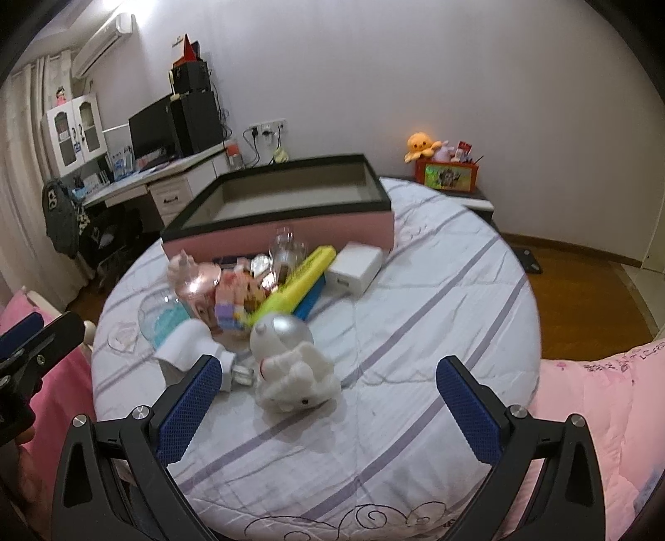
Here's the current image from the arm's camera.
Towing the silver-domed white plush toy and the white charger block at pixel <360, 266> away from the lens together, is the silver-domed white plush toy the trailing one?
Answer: yes
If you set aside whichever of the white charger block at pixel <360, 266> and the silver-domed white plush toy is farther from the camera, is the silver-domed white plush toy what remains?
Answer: yes
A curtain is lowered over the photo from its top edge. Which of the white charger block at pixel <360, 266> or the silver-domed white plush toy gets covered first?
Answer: the white charger block
